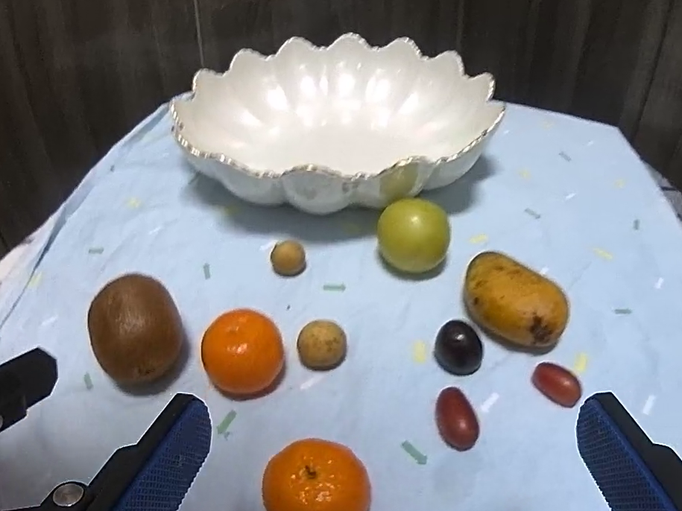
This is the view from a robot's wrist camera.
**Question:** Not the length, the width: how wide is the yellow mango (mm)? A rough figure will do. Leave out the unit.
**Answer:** 46

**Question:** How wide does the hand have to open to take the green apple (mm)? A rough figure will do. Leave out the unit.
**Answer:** 47

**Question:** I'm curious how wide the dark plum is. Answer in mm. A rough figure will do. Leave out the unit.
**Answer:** 26

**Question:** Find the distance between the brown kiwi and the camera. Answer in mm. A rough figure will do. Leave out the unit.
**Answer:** 206

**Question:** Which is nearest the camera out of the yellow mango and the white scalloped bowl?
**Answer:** yellow mango

